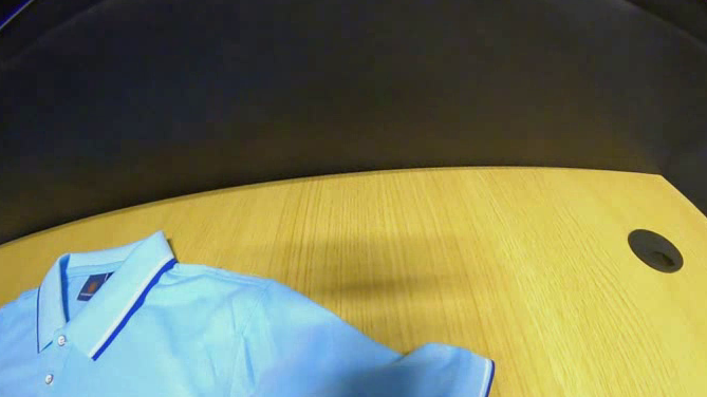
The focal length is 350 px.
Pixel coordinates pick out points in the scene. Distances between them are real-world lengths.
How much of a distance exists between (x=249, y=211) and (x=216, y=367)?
6.55 inches

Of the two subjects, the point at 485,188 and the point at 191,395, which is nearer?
the point at 191,395

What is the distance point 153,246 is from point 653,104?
50.0 cm

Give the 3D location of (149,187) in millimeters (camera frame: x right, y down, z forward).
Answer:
(-224, -28, 326)

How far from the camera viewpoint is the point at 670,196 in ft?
0.862

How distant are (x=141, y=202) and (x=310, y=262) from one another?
0.251m

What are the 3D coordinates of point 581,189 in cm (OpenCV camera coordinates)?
(22.0, -2.3, 27.9)

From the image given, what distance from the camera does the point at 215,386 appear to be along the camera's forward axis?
5.68 inches

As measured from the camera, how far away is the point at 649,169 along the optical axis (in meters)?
0.301

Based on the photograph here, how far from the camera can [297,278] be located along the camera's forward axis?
217 mm

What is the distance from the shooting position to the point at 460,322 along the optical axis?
172mm

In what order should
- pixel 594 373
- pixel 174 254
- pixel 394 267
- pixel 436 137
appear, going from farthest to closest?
pixel 436 137
pixel 174 254
pixel 394 267
pixel 594 373

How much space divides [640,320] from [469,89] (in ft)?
0.789

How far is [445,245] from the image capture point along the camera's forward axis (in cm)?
22.9

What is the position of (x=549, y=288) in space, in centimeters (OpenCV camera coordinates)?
(12.5, 6.1, 18.3)

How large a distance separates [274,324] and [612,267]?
0.782 feet

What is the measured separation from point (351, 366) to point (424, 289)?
73mm

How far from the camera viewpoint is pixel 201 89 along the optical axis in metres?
0.257

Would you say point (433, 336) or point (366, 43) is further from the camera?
point (366, 43)

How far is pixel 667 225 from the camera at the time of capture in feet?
0.730

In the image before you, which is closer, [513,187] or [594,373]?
[594,373]

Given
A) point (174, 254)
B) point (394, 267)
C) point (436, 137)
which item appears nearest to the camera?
point (394, 267)

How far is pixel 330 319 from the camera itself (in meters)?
0.176
